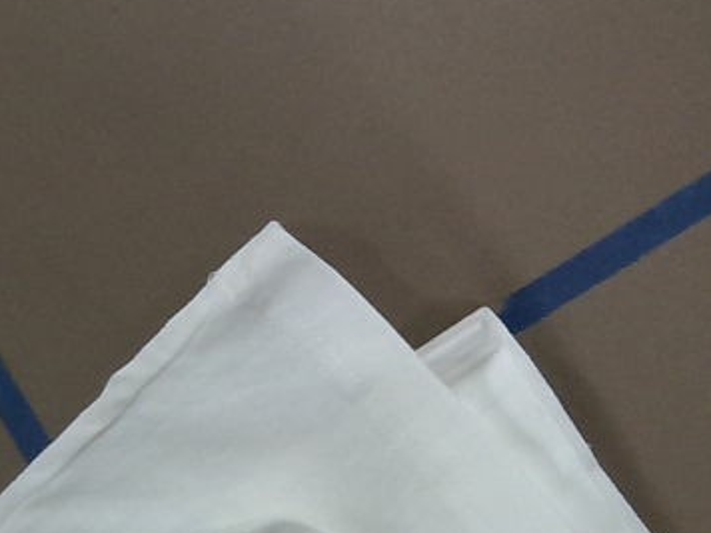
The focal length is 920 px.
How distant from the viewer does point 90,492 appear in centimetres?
25.4

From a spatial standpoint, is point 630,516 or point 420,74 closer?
point 630,516

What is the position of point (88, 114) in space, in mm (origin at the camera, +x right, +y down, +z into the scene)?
(-78, -44, 269)

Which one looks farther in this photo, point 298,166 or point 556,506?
point 298,166

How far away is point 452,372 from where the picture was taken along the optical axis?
242 mm

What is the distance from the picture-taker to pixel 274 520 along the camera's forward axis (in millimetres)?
249

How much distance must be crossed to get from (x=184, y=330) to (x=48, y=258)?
0.049m

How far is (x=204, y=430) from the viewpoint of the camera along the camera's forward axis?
9.92 inches

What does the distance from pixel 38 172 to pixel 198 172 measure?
49 mm

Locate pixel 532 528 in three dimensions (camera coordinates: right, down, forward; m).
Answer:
(0.045, 0.067, 0.237)

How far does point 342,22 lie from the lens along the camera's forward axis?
262 mm

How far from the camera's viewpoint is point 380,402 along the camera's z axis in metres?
0.245

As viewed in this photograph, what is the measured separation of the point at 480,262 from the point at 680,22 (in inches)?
3.24

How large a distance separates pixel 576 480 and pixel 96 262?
14.5 centimetres

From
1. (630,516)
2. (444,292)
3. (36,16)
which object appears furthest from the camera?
(36,16)

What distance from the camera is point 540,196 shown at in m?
0.252

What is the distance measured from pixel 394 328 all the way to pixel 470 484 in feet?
0.151

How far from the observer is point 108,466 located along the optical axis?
254 millimetres

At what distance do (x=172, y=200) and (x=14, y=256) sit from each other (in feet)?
0.165

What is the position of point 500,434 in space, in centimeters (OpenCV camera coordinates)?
(3.7, 4.3, 23.9)

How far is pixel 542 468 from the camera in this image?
0.236m

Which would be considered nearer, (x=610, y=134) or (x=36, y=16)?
(x=610, y=134)

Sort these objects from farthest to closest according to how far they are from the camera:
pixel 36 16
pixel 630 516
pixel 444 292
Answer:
pixel 36 16, pixel 444 292, pixel 630 516
